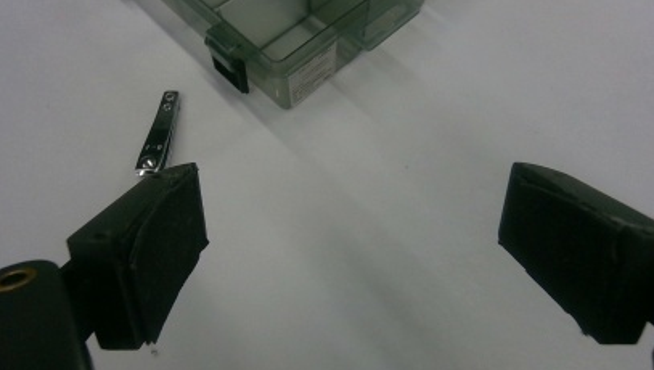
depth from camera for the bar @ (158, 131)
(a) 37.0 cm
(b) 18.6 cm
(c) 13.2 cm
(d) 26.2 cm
(b)
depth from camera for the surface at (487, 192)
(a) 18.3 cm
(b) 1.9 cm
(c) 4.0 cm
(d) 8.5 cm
(a)
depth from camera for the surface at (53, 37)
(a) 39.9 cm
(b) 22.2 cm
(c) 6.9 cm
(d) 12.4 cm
(b)
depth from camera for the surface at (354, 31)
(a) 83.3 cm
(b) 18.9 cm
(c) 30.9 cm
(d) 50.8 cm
(b)
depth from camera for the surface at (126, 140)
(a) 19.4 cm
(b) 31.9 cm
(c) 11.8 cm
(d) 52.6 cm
(a)
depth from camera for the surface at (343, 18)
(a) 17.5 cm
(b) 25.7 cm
(a)
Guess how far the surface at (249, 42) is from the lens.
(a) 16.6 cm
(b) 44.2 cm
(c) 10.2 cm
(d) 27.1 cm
(a)
